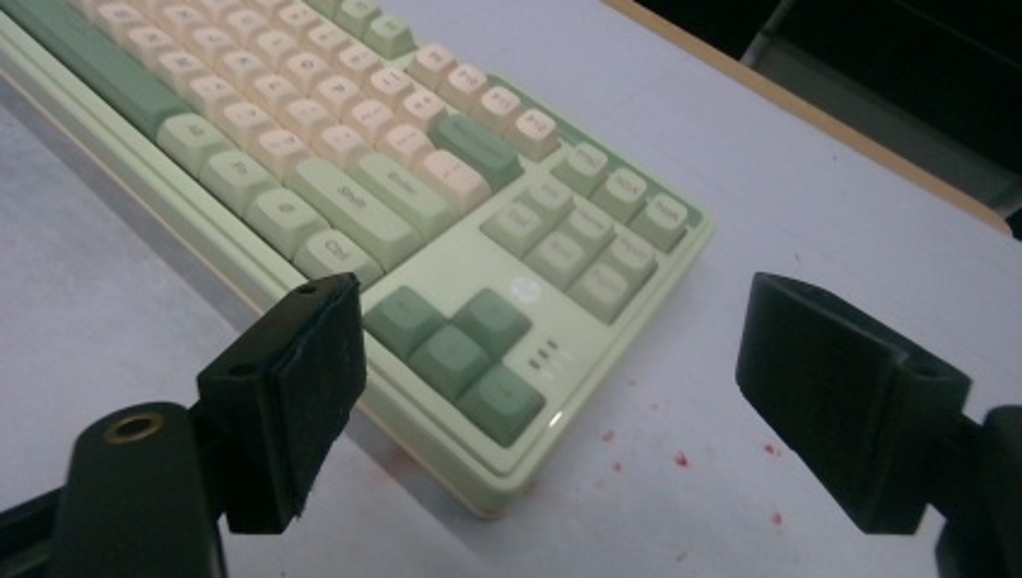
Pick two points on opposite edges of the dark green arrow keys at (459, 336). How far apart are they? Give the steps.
True span ≈ 5.5 cm
Edge pixels: (403, 287), (541, 408)
Span in the image = √((541 - 403)² + (408 - 287)²) = 184 px
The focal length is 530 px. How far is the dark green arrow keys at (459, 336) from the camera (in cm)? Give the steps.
Distance = focal length · true span / span in the image = 530 · 5.5 / 184 = 15.8 cm
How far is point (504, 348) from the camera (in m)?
0.161
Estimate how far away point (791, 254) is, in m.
0.281
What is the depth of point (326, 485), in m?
0.147
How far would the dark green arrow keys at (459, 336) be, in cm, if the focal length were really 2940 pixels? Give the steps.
Distance = focal length · true span / span in the image = 2940 · 5.5 / 184 = 87.9 cm
